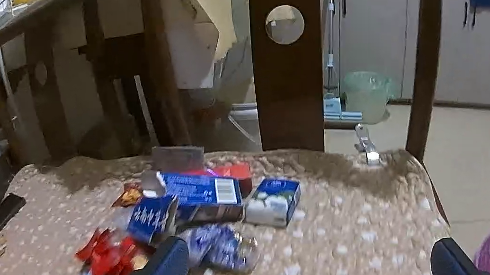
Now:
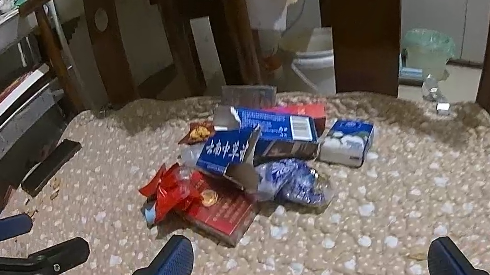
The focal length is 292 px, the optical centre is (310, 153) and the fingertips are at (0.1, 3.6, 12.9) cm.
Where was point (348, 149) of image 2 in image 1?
[272, 210]
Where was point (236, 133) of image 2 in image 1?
[159, 200]
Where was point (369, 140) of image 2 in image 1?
[295, 199]
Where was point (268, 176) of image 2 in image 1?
[193, 242]
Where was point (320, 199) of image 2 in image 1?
[244, 263]
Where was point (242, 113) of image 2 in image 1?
[168, 177]
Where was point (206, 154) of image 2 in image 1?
[134, 220]
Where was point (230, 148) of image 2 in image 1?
[153, 216]
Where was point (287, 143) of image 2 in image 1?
[211, 207]
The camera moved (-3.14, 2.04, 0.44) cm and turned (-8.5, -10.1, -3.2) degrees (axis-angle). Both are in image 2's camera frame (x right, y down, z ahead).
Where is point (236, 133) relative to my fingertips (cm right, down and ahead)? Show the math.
Match in image 1: (159, 200)
Lens distortion: too large to triangulate
Depth ≈ 27.9 cm
Right of the camera ≈ -7.2 cm
Down from the camera ≈ -2.1 cm
From the fingertips = (right, down, depth) − fingertips = (-7.2, -2.1, 27.9) − (0.1, 3.6, 12.9) = (-7.3, -5.7, 15.0) cm
Between the fingers? no
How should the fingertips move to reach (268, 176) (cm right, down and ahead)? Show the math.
Match in image 1: (193, 242)
Lens distortion: too large to triangulate
Depth ≈ 30.0 cm
Right of the camera = (x − centre x) × depth ÷ focal length = (268 − 310) × 30.0 ÷ 292 = -4.3 cm
Down from the camera = (y − centre y) × depth ÷ focal length = (176 − 153) × 30.0 ÷ 292 = 2.4 cm
From the fingertips = (right, down, depth) − fingertips = (-4.3, 2.4, 30.0) − (0.1, 3.6, 12.9) = (-4.4, -1.2, 17.1) cm
Between the fingers? no
